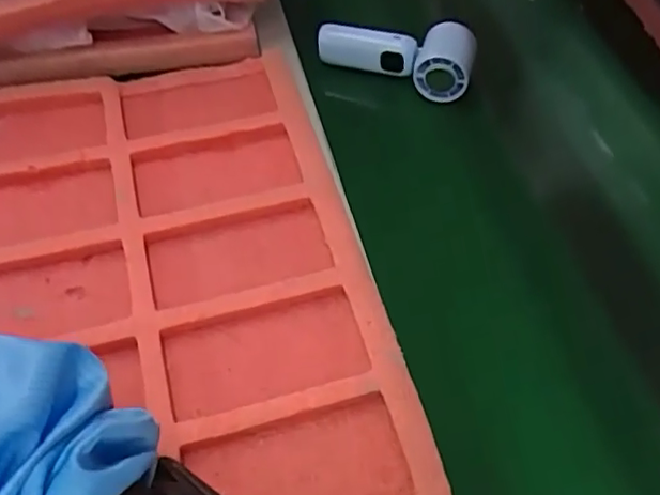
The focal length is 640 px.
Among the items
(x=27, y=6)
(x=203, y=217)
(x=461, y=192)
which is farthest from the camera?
(x=461, y=192)

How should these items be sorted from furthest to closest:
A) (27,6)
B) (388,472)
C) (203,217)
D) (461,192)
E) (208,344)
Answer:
(461,192)
(27,6)
(203,217)
(208,344)
(388,472)

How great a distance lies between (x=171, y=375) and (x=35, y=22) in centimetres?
36.1

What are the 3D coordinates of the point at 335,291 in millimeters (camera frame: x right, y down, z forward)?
(4, 34, 484)

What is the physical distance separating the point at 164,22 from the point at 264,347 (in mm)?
352

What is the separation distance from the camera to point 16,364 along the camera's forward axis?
1.091 ft

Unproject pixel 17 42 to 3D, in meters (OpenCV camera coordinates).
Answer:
(-0.283, -0.185, 0.607)

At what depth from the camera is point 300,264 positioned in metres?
0.495

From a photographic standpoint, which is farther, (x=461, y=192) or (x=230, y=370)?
(x=461, y=192)

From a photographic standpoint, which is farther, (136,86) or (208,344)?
(136,86)

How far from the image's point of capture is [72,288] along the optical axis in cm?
49.3

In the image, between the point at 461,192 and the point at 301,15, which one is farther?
the point at 301,15

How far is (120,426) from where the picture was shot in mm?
326

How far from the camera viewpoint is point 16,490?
11.24 inches

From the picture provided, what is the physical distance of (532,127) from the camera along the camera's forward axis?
3.670 ft

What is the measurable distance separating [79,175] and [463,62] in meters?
0.380

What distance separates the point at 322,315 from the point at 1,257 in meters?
0.247

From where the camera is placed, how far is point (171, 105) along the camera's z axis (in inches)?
23.82

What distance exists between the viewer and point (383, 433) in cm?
42.2

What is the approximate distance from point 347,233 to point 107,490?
0.269 meters

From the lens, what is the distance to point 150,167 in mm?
558

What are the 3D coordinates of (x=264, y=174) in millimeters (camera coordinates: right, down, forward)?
(-54, -60, 545)
